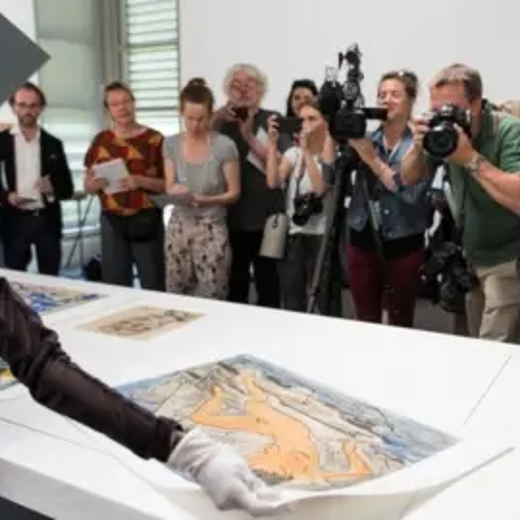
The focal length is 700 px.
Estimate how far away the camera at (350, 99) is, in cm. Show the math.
Edges: (332, 67), (363, 137)
True size ≈ 22.3 cm
Apparent size = sqrt((363 - 332)^2 + (137 - 67)^2) = 77 px
Depth = focal length * true size / apparent size = 700 * 22.3 / 77 = 202.7 cm
